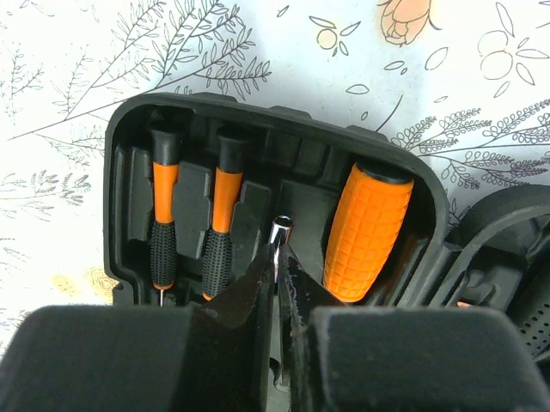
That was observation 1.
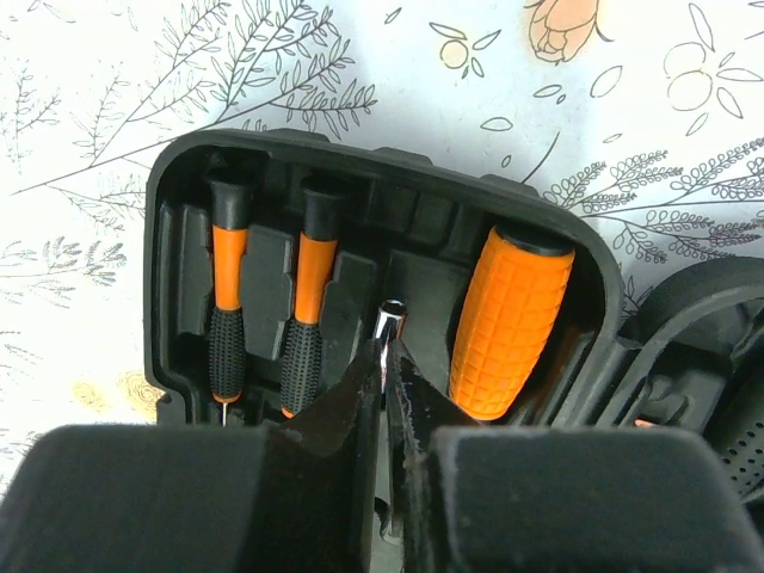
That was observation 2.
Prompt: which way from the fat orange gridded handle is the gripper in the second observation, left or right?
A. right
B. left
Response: B. left

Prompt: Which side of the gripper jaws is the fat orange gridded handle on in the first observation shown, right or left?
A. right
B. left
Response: A. right

